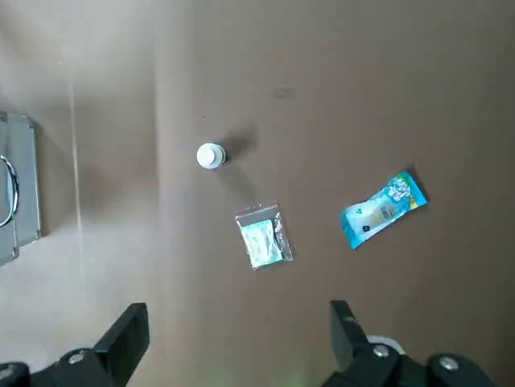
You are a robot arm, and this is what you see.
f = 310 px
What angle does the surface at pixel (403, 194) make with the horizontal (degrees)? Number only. 3
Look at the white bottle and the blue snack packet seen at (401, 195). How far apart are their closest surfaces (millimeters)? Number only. 257
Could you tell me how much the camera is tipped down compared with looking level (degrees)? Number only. 83
